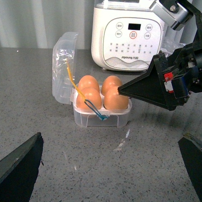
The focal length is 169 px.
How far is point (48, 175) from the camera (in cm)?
21.1
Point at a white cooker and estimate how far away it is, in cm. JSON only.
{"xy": [130, 25], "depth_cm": 41.5}
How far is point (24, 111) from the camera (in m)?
0.322
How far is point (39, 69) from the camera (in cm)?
50.6
